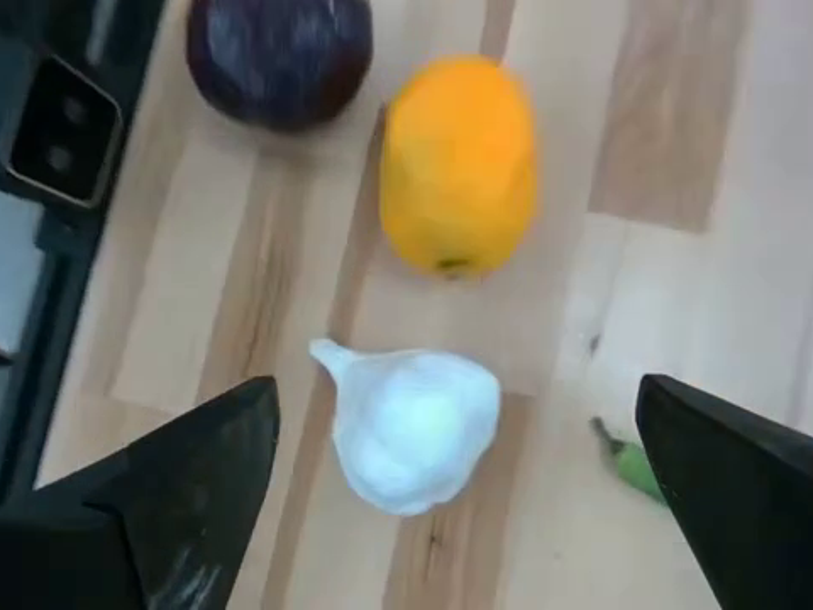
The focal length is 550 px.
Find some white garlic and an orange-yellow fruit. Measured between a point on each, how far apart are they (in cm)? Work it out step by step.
White garlic: at (419, 395), depth: about 15.5 cm
Orange-yellow fruit: at (459, 149), depth: about 16.4 cm
Difference across the image: about 7.3 cm
Depth difference = 16.4 - 15.5 = 0.9 cm
Straight-line distance = sqrt(difference across the image^2 + depth difference^2) = sqrt(7.3^2 + 0.9^2) = 7.4 cm
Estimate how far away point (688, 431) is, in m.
0.090
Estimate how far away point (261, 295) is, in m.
0.214
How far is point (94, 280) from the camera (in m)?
0.218
